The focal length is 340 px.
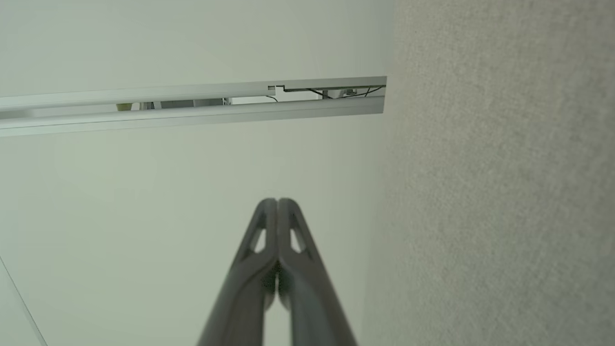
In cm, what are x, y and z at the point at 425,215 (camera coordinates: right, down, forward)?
(9.3, 3.4, 27.7)

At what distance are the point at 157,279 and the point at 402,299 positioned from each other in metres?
0.753

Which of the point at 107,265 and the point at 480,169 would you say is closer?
the point at 480,169

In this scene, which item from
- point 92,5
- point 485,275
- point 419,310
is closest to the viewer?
point 485,275

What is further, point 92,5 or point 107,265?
point 107,265

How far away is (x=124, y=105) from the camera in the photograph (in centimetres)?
71.4

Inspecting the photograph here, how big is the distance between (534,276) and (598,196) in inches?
1.95

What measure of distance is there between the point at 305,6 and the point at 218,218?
49.9cm

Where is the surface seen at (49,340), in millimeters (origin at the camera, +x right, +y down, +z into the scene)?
(-767, 490, 880)

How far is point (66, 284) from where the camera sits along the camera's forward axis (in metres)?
0.831

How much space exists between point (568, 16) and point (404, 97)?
0.579 feet

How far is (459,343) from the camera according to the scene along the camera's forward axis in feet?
0.722

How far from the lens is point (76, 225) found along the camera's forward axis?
2.567 feet

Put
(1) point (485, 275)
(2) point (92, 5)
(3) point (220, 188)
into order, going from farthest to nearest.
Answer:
(3) point (220, 188) > (2) point (92, 5) > (1) point (485, 275)

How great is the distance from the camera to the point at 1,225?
755 millimetres

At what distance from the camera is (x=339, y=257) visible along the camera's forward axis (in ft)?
2.969

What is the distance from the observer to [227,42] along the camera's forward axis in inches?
27.79

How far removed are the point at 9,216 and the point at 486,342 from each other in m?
1.000

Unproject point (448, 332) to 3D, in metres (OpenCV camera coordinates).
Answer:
(0.100, 0.113, 0.235)

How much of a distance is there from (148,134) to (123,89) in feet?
0.325

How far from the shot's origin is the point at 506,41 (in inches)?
7.47

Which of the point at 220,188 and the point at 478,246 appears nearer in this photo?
the point at 478,246

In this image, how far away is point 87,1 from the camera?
64.4 centimetres
